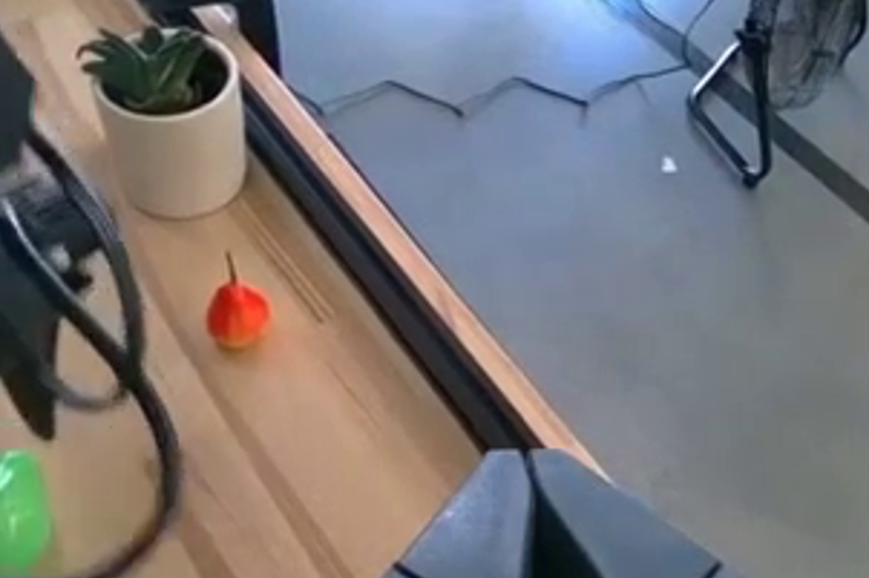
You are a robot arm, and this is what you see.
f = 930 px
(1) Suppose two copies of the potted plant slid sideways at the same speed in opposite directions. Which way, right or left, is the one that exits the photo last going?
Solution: Right.
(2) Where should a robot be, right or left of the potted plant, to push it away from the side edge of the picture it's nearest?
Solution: Left.
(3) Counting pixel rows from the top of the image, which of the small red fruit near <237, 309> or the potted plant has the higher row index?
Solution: The small red fruit.
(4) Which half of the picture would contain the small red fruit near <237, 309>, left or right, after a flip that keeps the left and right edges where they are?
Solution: Left.
